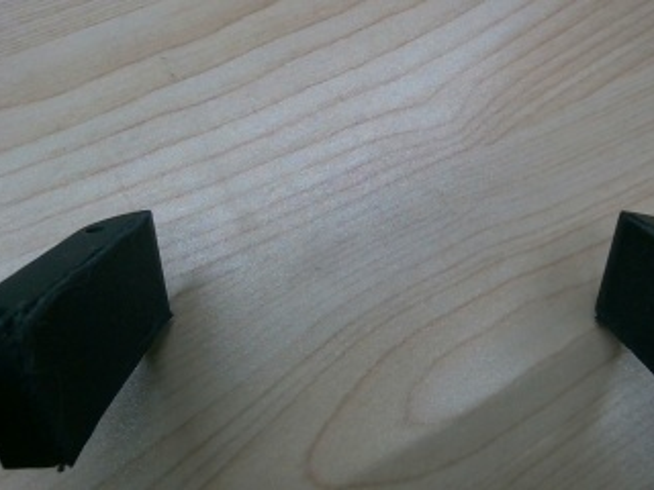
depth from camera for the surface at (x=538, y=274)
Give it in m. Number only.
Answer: 0.098
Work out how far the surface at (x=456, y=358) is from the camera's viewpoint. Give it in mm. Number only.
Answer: 92
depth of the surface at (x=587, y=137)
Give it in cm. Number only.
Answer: 11.1
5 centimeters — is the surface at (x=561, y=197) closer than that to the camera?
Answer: No.
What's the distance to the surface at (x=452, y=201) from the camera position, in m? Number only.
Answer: 0.106
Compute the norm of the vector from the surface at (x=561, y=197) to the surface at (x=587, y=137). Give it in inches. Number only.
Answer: 0.8
